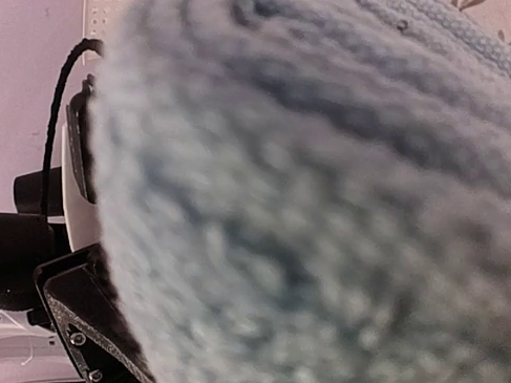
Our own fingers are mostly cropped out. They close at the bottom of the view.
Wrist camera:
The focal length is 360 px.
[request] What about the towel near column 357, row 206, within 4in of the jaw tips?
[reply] yes
